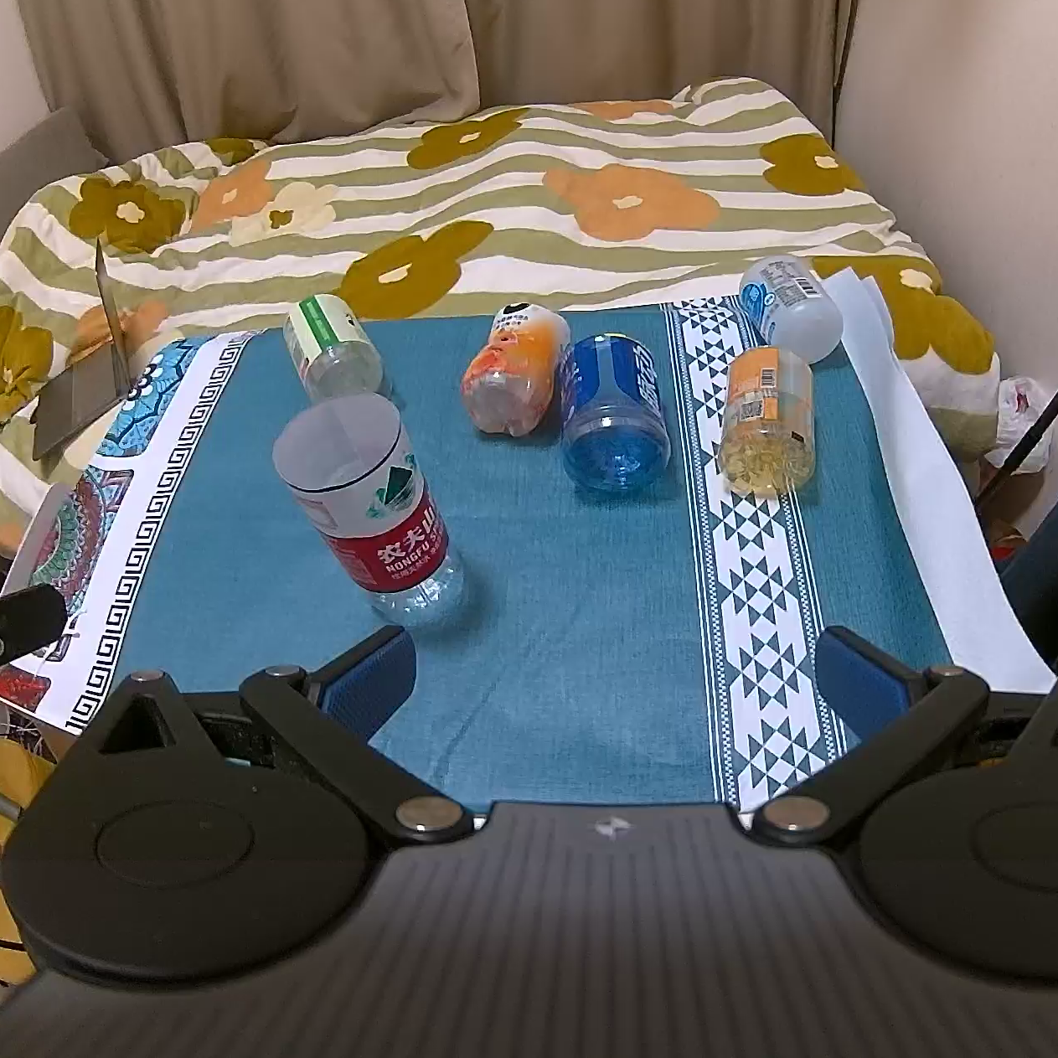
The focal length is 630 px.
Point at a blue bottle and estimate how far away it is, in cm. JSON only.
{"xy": [616, 447], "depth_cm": 36.7}
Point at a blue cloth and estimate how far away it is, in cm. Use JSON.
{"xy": [570, 681], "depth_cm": 32.3}
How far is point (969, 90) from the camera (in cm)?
77.8
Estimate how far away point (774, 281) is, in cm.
44.5
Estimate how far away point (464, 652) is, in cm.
33.5
